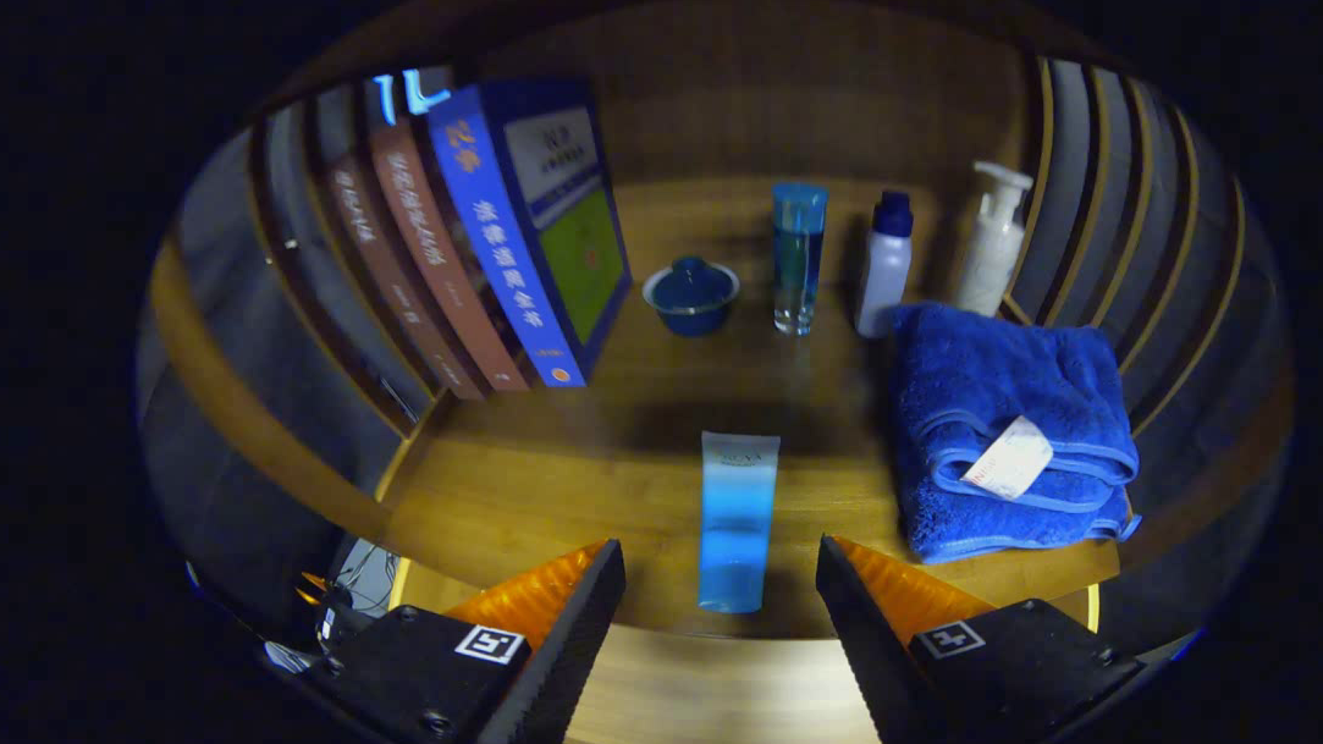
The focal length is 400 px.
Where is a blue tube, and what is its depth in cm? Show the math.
Pixel: (736, 521)
Endpoints: (701, 522), (769, 526)
Apparent size = sqrt((769 - 701)^2 + (526 - 522)^2) = 68 px
Actual size: about 3.9 cm
Depth = focal length * actual size / apparent size = 400 * 3.9 / 68 = 22.9 cm
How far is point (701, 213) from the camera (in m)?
0.331
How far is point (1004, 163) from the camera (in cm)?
22.4
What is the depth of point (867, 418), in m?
0.276
